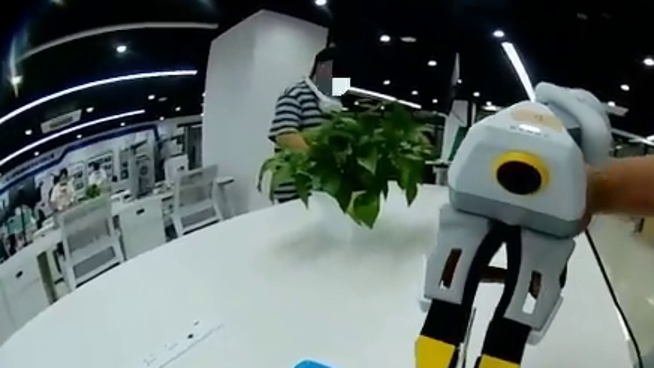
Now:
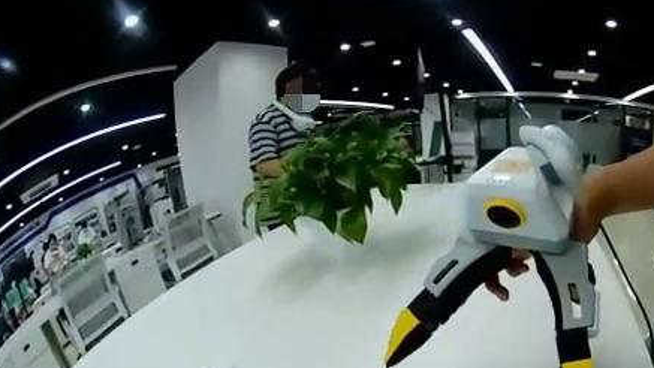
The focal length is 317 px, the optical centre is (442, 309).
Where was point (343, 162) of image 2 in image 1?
[367, 144]
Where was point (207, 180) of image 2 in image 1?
[223, 144]
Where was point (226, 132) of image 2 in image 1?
[254, 100]
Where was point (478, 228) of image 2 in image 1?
moved
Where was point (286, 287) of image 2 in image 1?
[288, 258]
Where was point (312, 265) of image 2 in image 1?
[318, 240]
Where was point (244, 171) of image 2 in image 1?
[262, 141]
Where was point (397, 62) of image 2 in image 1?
[433, 62]
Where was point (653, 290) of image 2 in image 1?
[646, 329]
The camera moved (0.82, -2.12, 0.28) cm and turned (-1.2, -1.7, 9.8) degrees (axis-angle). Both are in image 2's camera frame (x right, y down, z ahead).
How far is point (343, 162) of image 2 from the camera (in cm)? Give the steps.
Same point in image 1: (367, 144)
Lens distortion: too large to triangulate
Depth by eye ≈ 54.5 cm
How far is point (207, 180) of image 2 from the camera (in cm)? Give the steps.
Same point in image 1: (223, 144)
Lens distortion: too large to triangulate
Depth by eye ≈ 230.2 cm
